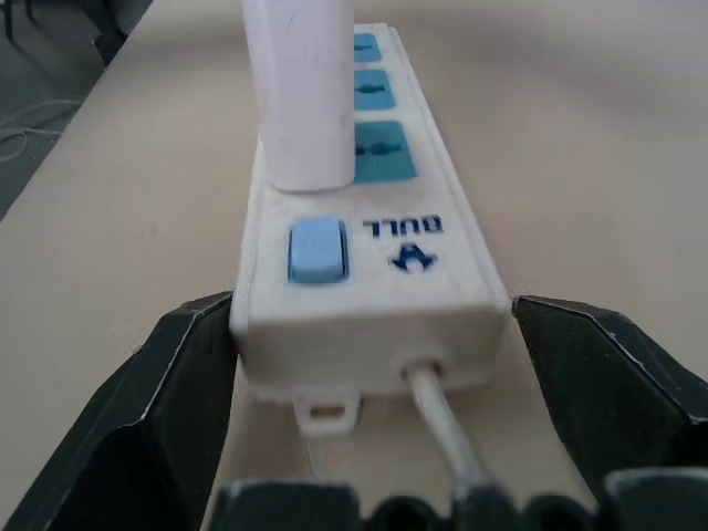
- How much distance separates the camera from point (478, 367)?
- 0.095 meters
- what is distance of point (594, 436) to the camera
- 0.074 meters
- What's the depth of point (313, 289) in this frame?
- 0.087 meters
